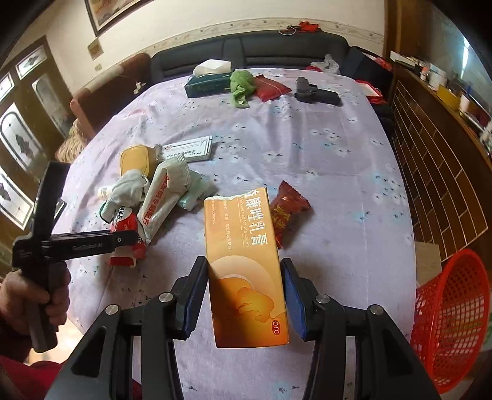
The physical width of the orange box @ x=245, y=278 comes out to 4.3 cm.
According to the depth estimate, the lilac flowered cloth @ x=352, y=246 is 19.6 cm from the camera.
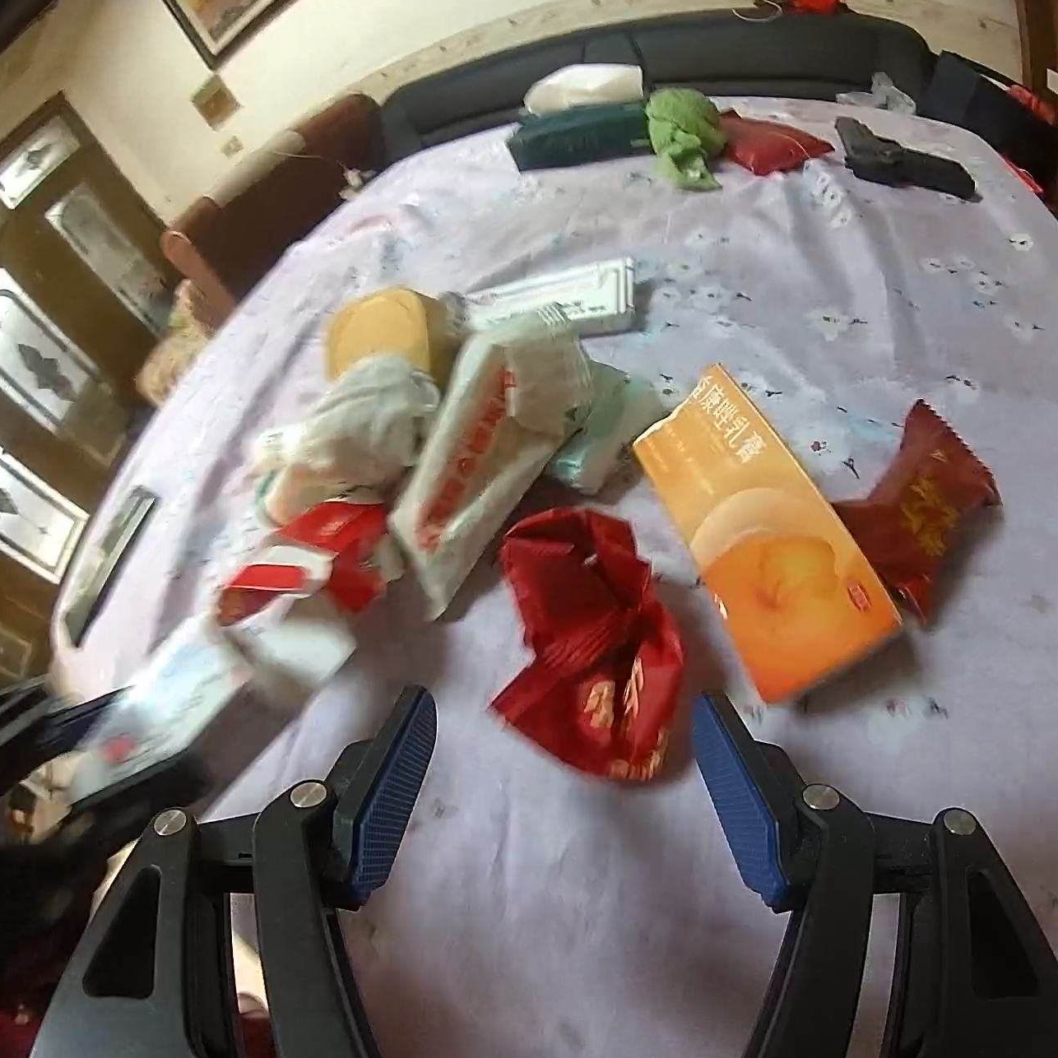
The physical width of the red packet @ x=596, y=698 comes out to 4.7 cm.
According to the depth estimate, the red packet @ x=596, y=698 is 14.9 cm from the camera.
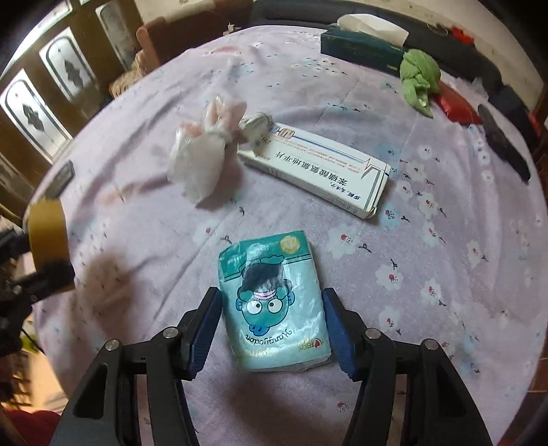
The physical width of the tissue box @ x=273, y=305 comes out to 5.2 cm.
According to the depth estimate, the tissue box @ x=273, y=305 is 10.0 cm from the camera.
